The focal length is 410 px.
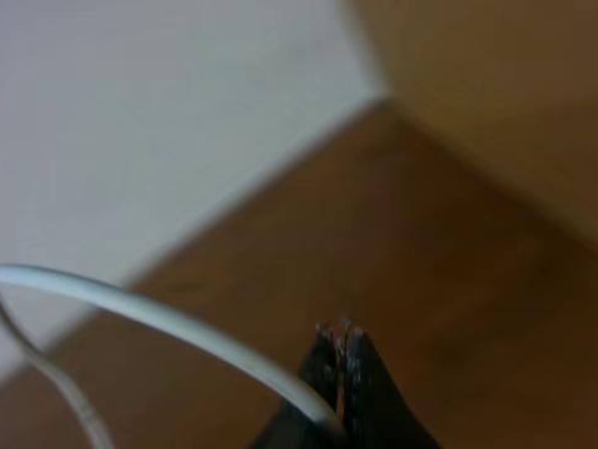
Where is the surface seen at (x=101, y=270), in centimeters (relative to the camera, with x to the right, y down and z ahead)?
(-27.1, 6.3, 58.0)

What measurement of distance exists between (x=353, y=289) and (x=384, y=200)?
4.45 inches

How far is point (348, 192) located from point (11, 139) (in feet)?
1.18

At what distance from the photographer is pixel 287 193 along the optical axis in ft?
1.72

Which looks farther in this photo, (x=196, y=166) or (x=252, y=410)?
(x=196, y=166)

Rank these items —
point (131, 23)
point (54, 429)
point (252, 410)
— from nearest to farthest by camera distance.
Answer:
1. point (252, 410)
2. point (131, 23)
3. point (54, 429)

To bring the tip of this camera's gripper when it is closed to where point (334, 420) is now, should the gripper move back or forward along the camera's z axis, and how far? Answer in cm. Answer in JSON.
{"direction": "back", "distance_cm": 3.1}

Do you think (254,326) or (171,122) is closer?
(254,326)

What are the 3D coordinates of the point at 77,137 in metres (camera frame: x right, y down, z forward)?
(-0.242, -0.095, 0.463)

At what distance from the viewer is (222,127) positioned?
53.3 cm

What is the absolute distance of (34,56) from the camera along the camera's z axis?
15.80 inches

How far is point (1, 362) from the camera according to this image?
1.859 ft

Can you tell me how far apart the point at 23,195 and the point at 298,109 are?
34.6 centimetres

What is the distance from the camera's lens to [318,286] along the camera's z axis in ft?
1.40

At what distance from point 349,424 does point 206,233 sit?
1.630 feet

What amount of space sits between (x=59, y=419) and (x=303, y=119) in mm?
476

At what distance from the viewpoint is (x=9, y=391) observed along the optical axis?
53.2 cm

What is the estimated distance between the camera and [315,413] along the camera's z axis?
0.07 m

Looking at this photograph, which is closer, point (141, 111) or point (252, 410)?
point (252, 410)

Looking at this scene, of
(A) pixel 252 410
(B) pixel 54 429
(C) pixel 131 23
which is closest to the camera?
(A) pixel 252 410

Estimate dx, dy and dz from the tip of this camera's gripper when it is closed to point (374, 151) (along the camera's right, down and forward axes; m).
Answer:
(0.088, -0.126, 0.408)

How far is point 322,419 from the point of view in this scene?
64 mm

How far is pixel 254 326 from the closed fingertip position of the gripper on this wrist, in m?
0.35

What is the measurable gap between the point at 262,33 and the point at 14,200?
338 mm

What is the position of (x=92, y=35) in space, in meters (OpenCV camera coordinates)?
(-0.202, -0.186, 0.411)

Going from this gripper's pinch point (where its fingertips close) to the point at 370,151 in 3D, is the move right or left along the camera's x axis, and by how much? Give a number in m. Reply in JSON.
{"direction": "right", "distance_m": 0.084}

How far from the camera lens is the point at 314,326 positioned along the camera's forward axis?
0.40m
